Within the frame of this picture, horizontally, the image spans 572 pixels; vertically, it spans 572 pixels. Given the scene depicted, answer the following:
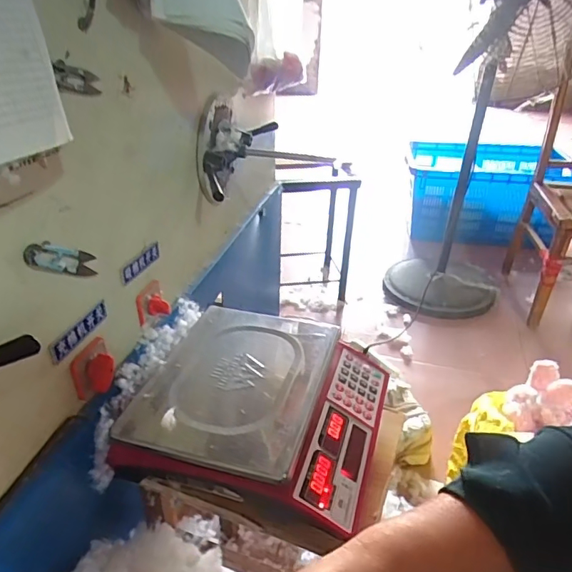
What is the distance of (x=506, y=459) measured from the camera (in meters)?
0.32

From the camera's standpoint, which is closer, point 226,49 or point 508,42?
point 226,49

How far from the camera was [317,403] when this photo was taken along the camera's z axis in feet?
2.06

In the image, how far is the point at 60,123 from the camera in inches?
16.62

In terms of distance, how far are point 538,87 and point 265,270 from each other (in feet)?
3.61

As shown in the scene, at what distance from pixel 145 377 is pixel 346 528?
32.1 cm

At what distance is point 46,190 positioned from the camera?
1.589 ft

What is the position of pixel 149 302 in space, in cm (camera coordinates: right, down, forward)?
(-20.0, 2.5, 70.7)

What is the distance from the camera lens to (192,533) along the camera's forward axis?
2.445 feet

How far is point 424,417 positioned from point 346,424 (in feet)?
2.10

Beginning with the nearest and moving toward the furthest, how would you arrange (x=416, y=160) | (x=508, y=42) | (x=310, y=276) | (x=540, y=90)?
1. (x=508, y=42)
2. (x=540, y=90)
3. (x=310, y=276)
4. (x=416, y=160)

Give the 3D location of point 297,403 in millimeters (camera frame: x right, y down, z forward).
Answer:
(15, 149, 615)

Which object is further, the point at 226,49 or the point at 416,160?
the point at 416,160

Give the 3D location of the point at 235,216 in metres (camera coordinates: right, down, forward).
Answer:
(-0.107, -0.147, 1.018)

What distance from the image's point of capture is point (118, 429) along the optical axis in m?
0.58

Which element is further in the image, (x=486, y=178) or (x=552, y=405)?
(x=486, y=178)

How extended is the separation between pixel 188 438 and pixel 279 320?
0.820ft

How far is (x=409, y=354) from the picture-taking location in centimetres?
156.3

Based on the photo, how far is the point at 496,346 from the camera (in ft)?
5.45

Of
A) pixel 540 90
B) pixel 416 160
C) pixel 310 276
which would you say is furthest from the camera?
pixel 416 160

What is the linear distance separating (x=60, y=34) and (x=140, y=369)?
407 millimetres

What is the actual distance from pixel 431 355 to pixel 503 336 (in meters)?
0.32

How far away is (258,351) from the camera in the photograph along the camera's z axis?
2.319 ft
